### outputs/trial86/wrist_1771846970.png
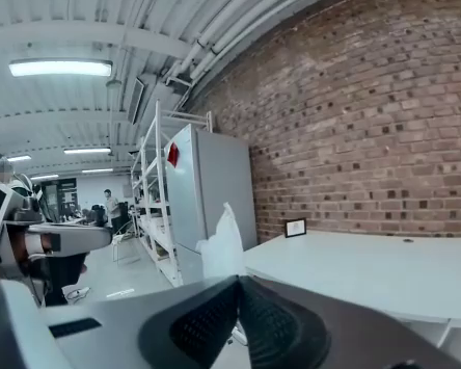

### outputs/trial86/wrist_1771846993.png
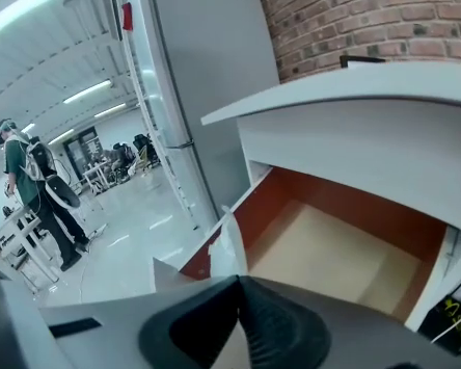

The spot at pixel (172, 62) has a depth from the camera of 45.3 centimetres.
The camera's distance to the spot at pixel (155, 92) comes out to 53.9 centimetres.
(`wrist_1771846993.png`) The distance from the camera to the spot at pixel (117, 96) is 399.2 centimetres.
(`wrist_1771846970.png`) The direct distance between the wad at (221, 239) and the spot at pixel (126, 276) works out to 279.5 centimetres.
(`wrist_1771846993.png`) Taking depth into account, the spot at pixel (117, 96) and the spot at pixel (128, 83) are 62.8 centimetres apart.
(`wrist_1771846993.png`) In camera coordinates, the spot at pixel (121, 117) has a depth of 427.3 centimetres.
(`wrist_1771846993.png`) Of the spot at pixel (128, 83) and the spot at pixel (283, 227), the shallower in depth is the spot at pixel (283, 227).
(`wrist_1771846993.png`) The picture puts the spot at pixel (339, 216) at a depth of 24.3 centimetres.
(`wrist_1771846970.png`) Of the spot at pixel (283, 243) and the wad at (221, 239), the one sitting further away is the spot at pixel (283, 243).
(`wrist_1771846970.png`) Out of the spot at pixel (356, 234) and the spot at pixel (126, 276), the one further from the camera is the spot at pixel (126, 276).
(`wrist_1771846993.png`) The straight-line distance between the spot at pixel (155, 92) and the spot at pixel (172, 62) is 13.4 centimetres.
